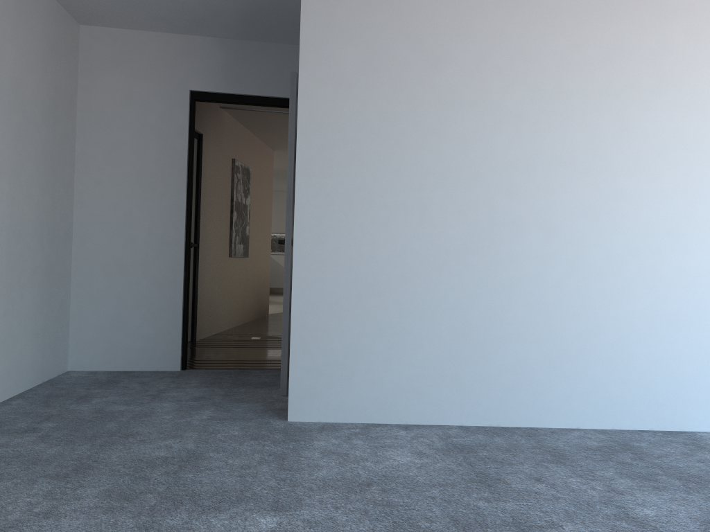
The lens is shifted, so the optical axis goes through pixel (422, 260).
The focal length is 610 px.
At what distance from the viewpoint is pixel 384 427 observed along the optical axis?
315 centimetres

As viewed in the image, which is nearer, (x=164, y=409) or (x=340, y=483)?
(x=340, y=483)

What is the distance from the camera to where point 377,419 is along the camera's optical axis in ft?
10.6

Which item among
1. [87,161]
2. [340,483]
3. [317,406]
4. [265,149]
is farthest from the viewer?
[265,149]

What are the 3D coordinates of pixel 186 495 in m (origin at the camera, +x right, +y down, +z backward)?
(-0.84, 0.84, -2.18)

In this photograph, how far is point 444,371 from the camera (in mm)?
3239

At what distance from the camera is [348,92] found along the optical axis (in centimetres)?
323

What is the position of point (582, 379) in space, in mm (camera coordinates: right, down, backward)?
(854, 642, -3259)

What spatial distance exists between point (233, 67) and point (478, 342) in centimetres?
289

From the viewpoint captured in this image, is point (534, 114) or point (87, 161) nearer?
point (534, 114)

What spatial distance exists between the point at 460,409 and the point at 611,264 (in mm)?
1114

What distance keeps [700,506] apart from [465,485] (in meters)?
0.86

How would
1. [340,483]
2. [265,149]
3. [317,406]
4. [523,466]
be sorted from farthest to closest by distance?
1. [265,149]
2. [317,406]
3. [523,466]
4. [340,483]

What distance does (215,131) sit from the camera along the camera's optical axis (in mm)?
6542

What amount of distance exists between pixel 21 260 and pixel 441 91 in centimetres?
267

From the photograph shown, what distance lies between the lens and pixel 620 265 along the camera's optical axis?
327 centimetres

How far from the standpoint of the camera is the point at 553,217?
326 centimetres

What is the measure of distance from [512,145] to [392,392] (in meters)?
1.46

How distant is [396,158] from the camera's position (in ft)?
10.6

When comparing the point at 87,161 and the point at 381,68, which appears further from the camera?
the point at 87,161

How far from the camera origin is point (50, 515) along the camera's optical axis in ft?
6.48

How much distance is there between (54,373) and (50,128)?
164cm

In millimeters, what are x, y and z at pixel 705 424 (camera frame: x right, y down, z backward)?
(1521, 884, -3276)
